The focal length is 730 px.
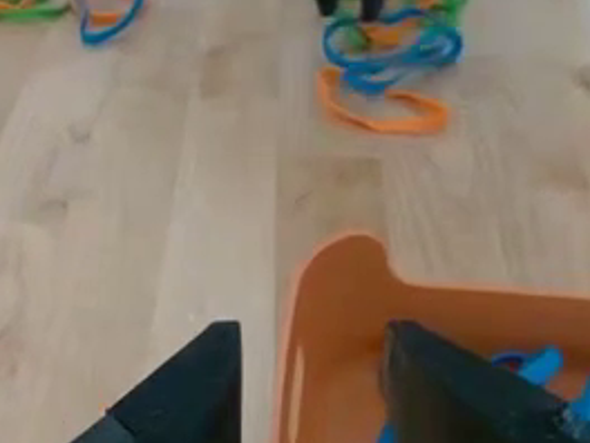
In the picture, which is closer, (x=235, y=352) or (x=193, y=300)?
(x=235, y=352)

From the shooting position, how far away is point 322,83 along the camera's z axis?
39.0cm

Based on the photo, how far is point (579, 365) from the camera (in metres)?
0.24

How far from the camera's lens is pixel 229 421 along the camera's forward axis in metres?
0.08

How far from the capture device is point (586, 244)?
1.000ft

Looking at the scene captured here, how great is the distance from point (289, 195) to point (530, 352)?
0.13m

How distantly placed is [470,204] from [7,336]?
0.20 metres

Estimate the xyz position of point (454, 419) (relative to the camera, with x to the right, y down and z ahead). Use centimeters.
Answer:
(1.7, 2.2, 8.0)

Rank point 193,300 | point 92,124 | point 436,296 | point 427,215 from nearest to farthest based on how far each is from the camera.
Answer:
point 436,296
point 193,300
point 427,215
point 92,124

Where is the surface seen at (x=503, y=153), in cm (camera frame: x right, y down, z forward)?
(9.8, -3.2, 35.0)

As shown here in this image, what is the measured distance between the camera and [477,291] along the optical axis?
23.6 cm

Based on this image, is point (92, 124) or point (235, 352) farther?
point (92, 124)

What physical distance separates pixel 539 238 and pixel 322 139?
4.37 inches

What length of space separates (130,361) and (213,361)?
7.21 inches

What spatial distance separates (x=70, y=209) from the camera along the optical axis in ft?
1.05

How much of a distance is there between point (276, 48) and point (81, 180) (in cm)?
14.6

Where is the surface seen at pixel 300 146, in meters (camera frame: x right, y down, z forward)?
(0.002, -0.036, 0.352)

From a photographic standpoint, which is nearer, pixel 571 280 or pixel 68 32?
pixel 571 280

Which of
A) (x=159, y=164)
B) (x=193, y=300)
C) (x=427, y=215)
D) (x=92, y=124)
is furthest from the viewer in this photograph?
(x=92, y=124)

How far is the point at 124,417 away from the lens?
0.233ft

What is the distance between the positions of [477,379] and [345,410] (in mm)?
161

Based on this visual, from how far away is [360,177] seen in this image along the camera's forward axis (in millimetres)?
336

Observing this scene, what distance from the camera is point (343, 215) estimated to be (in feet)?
1.04
